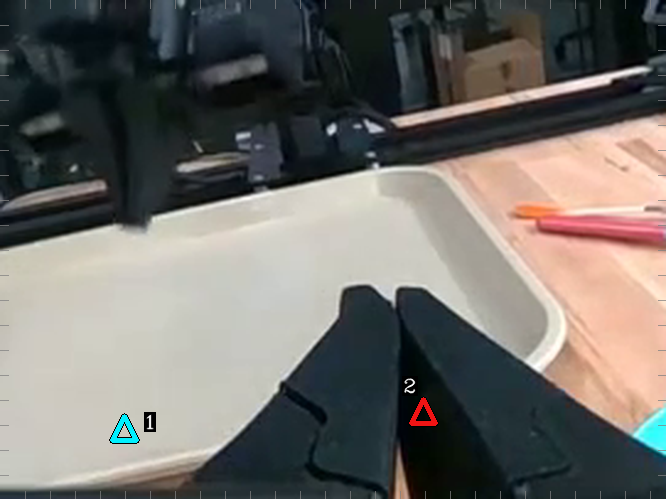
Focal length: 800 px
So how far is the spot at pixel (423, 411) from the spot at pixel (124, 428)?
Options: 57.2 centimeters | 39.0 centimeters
39.0 centimeters
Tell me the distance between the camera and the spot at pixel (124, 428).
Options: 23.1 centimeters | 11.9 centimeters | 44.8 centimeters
44.8 centimeters
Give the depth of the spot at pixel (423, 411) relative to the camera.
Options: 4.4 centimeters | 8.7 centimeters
8.7 centimeters
